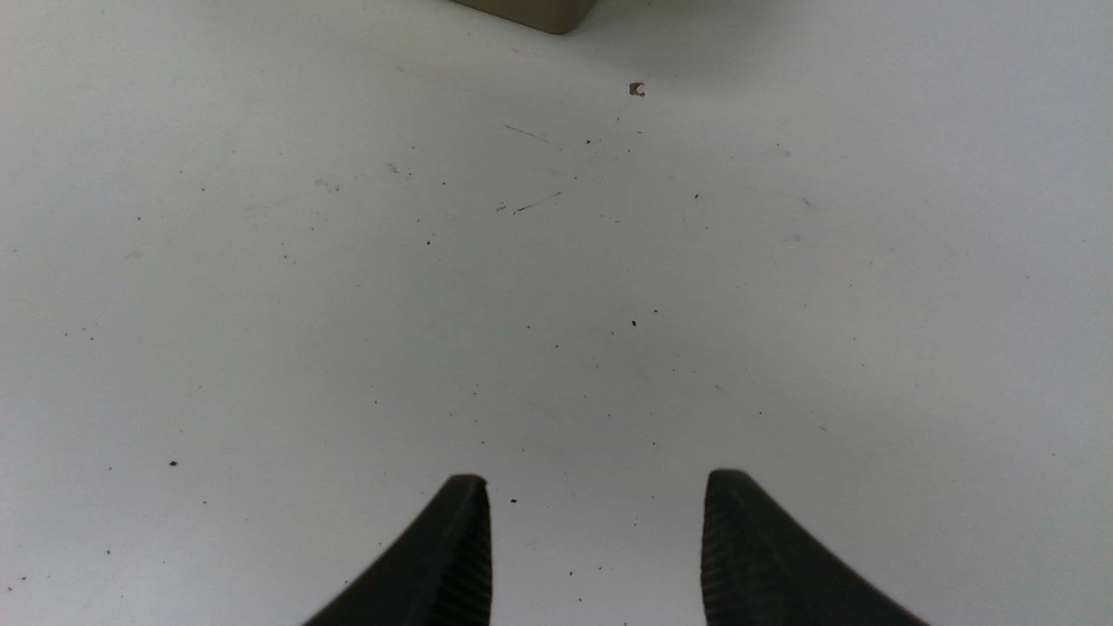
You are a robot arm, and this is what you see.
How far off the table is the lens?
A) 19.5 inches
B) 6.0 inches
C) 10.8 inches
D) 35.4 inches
C)
